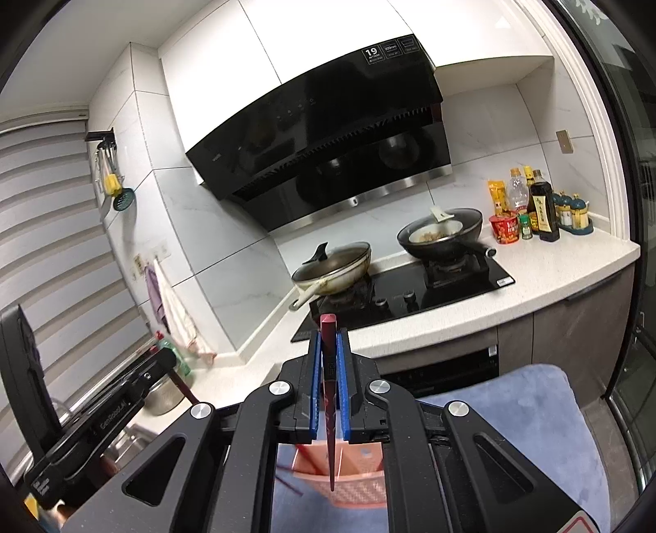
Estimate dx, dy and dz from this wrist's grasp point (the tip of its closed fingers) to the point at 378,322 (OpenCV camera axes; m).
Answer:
(0.147, 0.105, 0.629)

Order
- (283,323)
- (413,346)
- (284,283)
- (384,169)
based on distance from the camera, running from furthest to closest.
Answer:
(284,283)
(283,323)
(384,169)
(413,346)

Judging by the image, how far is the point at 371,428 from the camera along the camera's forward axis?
0.203 ft

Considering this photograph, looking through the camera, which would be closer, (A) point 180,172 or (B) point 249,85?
(B) point 249,85

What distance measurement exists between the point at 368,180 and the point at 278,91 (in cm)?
50.0

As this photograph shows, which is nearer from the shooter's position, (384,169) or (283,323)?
(384,169)

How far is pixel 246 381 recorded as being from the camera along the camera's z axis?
28.24 inches

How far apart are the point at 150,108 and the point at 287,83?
1.856ft

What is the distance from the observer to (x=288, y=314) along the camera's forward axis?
1.129 metres

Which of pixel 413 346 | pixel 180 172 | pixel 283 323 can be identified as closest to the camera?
pixel 413 346

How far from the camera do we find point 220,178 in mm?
842

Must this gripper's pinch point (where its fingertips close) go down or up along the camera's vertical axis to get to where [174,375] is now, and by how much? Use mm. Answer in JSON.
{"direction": "down", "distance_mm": 47}

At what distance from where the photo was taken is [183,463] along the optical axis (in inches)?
1.61

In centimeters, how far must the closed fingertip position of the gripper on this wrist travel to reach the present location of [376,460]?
31.9

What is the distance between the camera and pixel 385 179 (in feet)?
3.145

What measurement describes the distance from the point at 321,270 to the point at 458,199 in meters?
0.687

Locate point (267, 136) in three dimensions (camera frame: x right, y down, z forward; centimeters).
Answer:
(-20.6, -45.8, 73.1)

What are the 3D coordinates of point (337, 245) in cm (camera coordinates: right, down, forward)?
(3.8, -14.4, 121.1)

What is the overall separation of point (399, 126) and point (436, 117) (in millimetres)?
143

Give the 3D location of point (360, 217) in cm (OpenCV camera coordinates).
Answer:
(14.1, -26.3, 113.4)

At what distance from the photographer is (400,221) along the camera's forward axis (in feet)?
3.590

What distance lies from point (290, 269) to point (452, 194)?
2.899ft

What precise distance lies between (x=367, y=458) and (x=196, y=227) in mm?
850

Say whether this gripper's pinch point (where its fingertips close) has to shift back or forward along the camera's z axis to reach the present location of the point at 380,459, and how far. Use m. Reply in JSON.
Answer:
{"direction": "forward", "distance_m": 0.180}

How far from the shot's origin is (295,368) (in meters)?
0.091

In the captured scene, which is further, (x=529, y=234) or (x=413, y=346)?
(x=529, y=234)

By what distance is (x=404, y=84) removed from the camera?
0.574 meters
